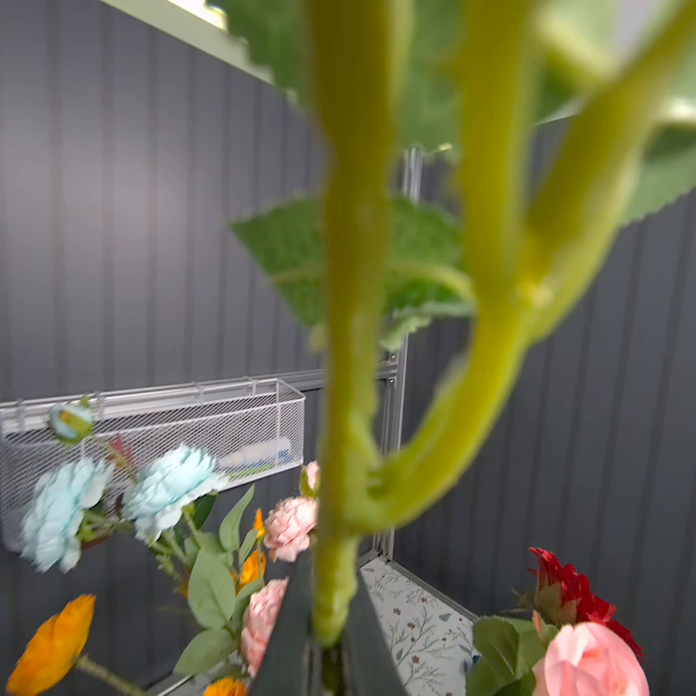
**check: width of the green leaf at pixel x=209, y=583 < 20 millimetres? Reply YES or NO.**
NO

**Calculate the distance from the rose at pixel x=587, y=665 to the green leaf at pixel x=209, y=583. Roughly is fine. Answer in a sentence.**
The green leaf at pixel x=209, y=583 lies at a distance from the rose at pixel x=587, y=665 of about 245 millimetres.

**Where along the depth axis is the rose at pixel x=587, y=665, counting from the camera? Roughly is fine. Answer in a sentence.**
From the lens, the rose at pixel x=587, y=665 is about 200 millimetres away.

